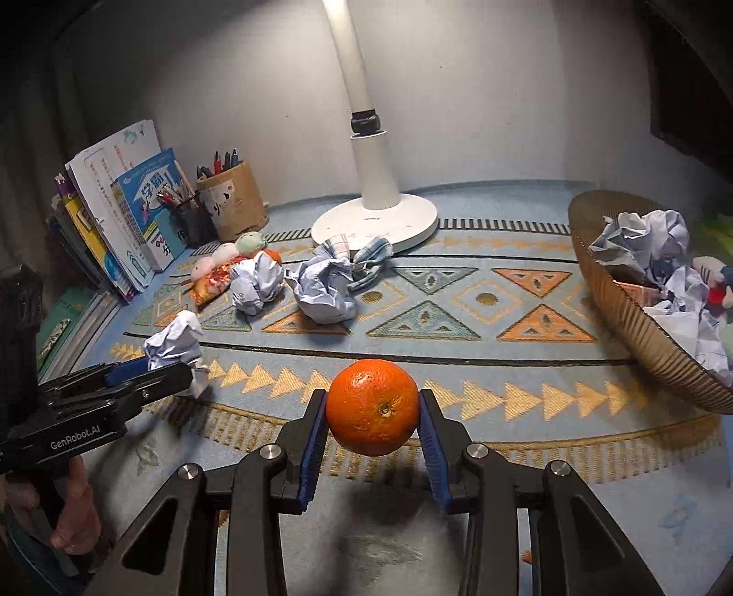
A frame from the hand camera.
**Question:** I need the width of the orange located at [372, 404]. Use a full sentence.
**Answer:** The orange located at [372, 404] measures 3.6 cm across.

